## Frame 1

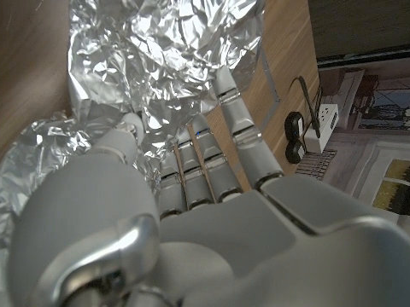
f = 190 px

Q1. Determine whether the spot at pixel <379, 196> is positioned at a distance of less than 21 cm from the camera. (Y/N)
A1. N.

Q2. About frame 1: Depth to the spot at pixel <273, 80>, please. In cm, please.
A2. 49.8

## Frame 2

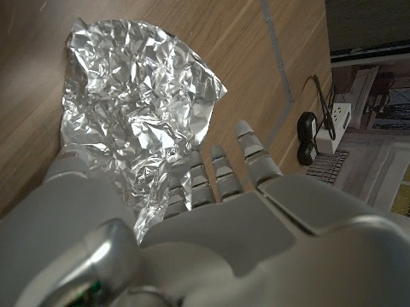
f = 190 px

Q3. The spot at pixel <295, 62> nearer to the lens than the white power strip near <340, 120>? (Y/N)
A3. Y.

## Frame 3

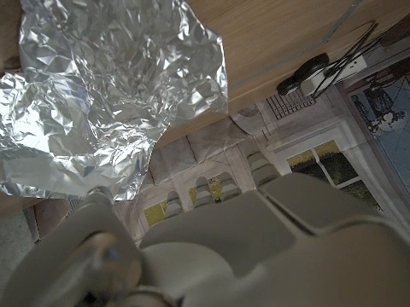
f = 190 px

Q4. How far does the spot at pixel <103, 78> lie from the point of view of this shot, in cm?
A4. 13.1

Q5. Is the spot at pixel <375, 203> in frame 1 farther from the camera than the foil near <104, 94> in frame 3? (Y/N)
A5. Y.

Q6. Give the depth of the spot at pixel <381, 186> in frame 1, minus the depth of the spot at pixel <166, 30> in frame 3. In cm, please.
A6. 43.0

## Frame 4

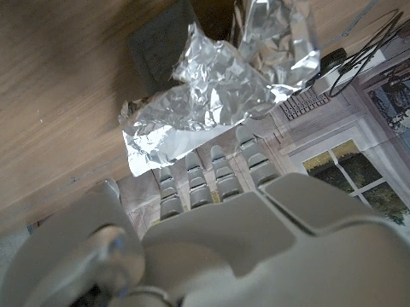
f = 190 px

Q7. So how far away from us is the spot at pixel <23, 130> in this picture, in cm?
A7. 17.5

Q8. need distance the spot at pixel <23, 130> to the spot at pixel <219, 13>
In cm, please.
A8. 22.4

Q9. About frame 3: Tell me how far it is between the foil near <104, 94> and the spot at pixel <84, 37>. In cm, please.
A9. 4.0

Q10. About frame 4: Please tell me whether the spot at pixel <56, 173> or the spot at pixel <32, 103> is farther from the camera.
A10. spot at pixel <56, 173>

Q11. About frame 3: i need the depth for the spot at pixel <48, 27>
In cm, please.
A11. 12.2

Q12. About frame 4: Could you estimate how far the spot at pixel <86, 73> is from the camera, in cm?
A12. 15.4

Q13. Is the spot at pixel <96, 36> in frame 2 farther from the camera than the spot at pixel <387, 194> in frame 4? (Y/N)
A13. N.

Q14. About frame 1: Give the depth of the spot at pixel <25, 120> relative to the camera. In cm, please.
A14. 18.2

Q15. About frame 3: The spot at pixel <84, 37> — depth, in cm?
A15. 11.2

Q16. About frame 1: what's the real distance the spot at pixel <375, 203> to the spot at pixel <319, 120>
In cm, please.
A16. 25.8

